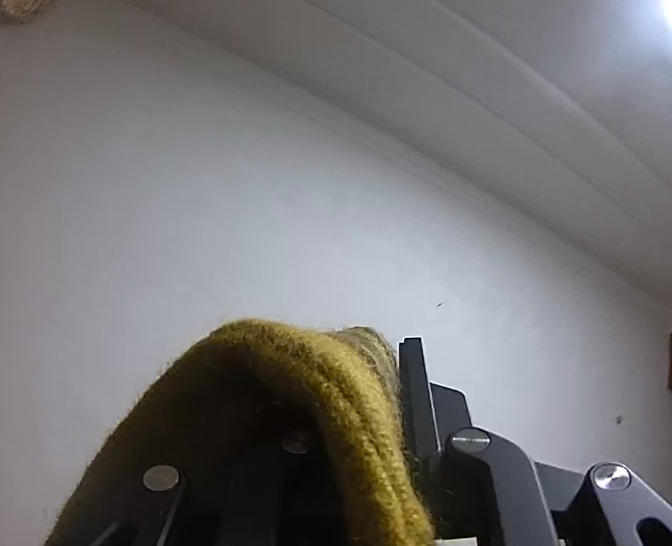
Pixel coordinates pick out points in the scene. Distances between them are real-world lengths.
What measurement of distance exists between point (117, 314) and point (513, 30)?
2034 millimetres

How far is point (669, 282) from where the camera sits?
9.480 feet

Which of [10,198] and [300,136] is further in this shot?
[300,136]

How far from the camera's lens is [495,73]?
1.890 meters

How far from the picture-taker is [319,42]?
6.387 feet

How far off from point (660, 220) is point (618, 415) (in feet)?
4.543

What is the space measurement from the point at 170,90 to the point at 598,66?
6.616ft

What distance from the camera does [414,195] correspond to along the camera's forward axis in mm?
2271

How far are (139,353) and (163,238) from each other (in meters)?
0.462

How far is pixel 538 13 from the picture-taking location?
1.557 meters

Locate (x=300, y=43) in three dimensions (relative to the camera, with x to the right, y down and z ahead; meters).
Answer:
(-0.197, -1.097, 1.972)

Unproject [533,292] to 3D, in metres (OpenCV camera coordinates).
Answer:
(1.157, 0.132, 2.476)

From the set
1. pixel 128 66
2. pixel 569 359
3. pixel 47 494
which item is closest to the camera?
pixel 47 494

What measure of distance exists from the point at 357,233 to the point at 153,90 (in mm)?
1165

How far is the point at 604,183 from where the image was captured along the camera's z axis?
2294 mm

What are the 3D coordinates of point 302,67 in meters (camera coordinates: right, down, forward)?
(-0.183, -1.009, 2.070)

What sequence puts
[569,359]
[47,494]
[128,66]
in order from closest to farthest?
[47,494] < [128,66] < [569,359]

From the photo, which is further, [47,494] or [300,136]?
[300,136]

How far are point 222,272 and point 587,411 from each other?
233.2 centimetres

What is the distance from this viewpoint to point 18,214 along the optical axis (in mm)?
1451

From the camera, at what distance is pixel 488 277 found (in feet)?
7.731

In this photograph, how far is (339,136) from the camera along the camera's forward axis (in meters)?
2.160
